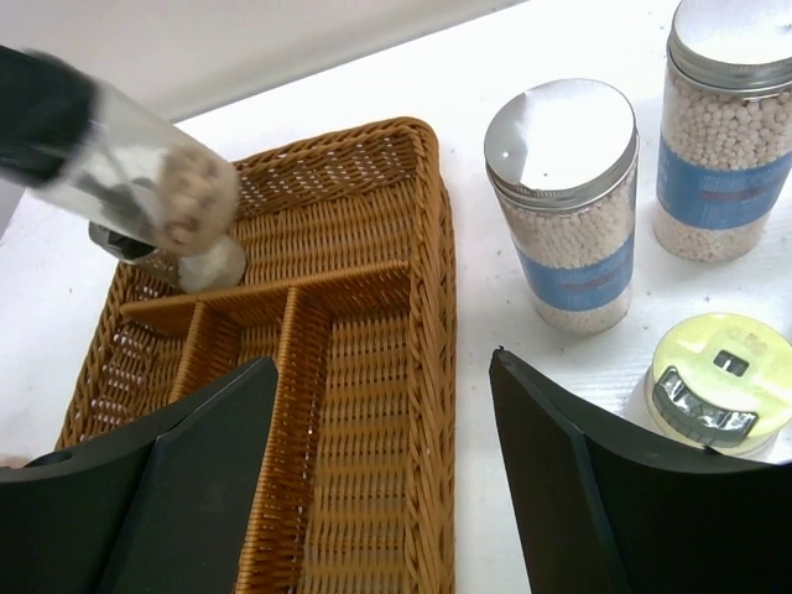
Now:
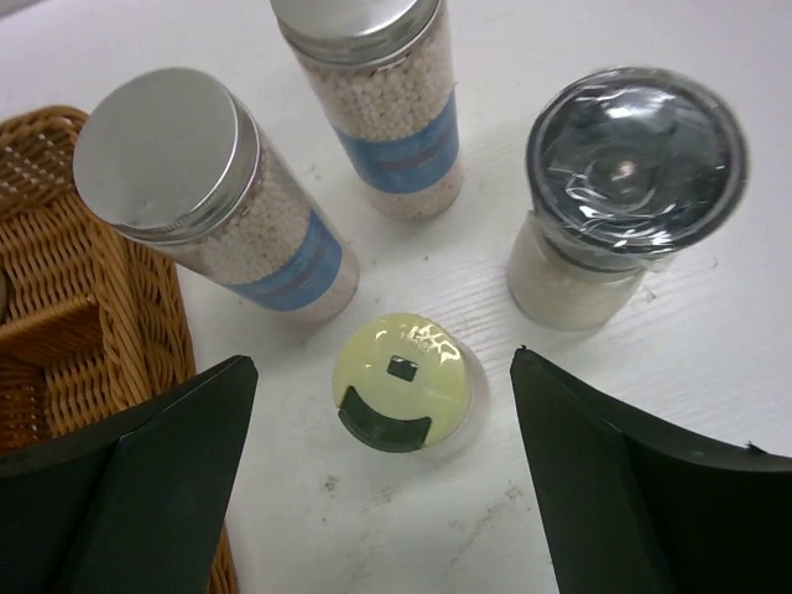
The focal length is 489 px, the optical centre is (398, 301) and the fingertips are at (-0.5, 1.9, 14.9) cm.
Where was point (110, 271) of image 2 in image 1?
[428, 245]
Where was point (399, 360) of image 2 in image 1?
[728, 356]
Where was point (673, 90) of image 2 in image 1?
out of view
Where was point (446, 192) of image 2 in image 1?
[748, 238]
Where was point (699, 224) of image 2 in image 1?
out of view
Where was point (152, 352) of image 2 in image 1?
[437, 319]
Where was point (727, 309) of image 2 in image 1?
out of view
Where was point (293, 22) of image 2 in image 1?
[688, 47]
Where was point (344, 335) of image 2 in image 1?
[608, 351]
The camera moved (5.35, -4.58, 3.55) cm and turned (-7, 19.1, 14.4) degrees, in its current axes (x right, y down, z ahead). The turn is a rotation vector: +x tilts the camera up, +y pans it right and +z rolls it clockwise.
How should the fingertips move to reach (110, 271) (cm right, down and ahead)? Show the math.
Same point in image 1: (428, 245)
Lens distortion: small
With the camera's turn undone = (428, 245) rotated by (7, -19.1, -14.4) degrees = (238, 195)
Shift in x = 238 − 110 = 128 px
Pixels from centre = 238 − 398 = -160 px
Depth = (focal length × move right − pixels from centre × move ahead) ÷ shift = (489 × 5.35 − (-160) × 3.55) ÷ 128 = (2616.15 − (-568)) ÷ 128 = 3184.15 ÷ 128 = 24.9 cm
Right of the camera = (x − centre x) × depth ÷ focal length = (110 − 398) × 24.9 ÷ 489 = -14.7 cm
Down from the camera = (y − centre y) × depth ÷ focal length = (271 − 301) × 24.9 ÷ 489 = -1.5 cm
Offset = (right, down, depth) − fingertips = (-14.7, -1.5, 24.9) − (-0.5, 1.9, 14.9) = (-14.2, -3.4, 10.0) cm
Between the fingers? no
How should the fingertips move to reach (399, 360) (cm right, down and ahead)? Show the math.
Same point in image 1: (728, 356)
Lens distortion: small
With the camera's turn undone = (728, 356) rotated by (7, -19.1, -14.4) degrees = (526, 239)
Shift in x = 526 − 399 = 127 px
Pixels from centre = 526 − 398 = 128 px
Depth = (focal length × move right − pixels from centre × move ahead) ÷ shift = (489 × 5.35 − 128 × 3.55) ÷ 127 = (2616.15 − 454.4) ÷ 127 = 2161.75 ÷ 127 = 17.0 cm
Right of the camera = (x − centre x) × depth ÷ focal length = (399 − 398) × 17.0 ÷ 489 = 0.0 cm
Down from the camera = (y − centre y) × depth ÷ focal length = (360 − 301) × 17.0 ÷ 489 = 2.1 cm
Offset = (right, down, depth) − fingertips = (0.0, 2.1, 17.0) − (-0.5, 1.9, 14.9) = (0.5, 0.2, 2.1) cm
Between the fingers? maybe
